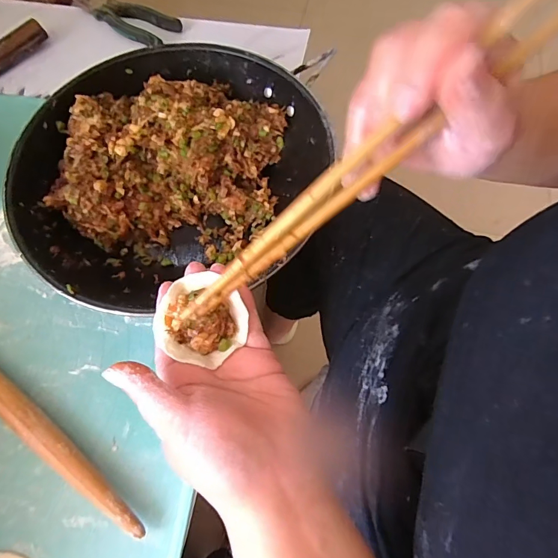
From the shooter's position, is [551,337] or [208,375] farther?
[208,375]

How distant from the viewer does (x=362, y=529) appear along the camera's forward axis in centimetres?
28.7

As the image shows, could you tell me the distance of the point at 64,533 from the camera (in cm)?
33.0

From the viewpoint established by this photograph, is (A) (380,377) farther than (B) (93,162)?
No

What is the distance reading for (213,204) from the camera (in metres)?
0.44

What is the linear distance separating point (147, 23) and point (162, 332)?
0.55 m

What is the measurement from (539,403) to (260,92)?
0.40 metres

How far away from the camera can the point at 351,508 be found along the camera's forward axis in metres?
0.30

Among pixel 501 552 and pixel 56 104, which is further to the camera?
pixel 56 104

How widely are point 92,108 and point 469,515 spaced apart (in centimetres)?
45.2

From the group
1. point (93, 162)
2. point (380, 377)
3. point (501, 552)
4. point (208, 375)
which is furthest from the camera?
point (93, 162)

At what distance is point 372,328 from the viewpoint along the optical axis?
0.37 m

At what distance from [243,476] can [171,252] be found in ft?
0.95

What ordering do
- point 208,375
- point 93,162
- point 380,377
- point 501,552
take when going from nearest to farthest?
1. point 501,552
2. point 208,375
3. point 380,377
4. point 93,162

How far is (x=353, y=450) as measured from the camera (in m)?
0.31

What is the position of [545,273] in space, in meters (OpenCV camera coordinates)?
(0.131, -0.003, 0.208)

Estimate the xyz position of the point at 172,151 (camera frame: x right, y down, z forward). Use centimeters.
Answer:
(-11.3, -13.5, 40.5)

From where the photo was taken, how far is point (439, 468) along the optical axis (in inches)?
8.14

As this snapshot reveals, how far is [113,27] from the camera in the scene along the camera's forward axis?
1.854ft

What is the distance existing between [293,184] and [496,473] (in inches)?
12.78

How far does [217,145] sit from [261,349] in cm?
24.8

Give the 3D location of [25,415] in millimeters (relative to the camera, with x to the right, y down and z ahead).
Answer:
(-228, 123, 341)

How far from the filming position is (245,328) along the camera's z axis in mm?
245
